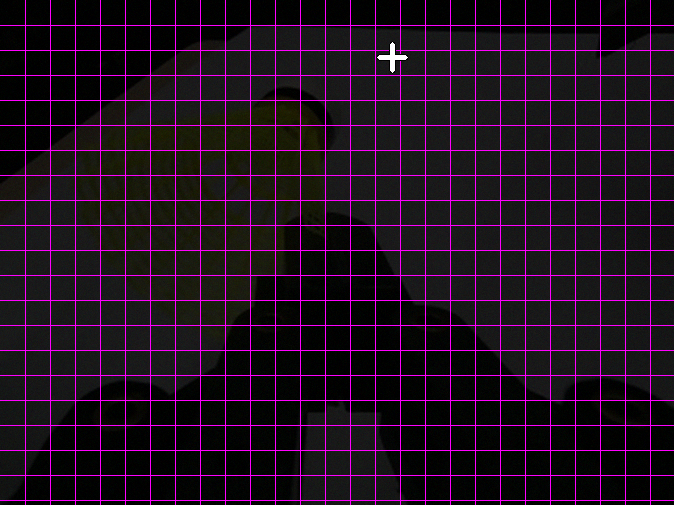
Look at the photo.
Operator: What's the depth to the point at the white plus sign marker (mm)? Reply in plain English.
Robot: The distance from the camera to the point at the white plus sign marker is 444 mm.
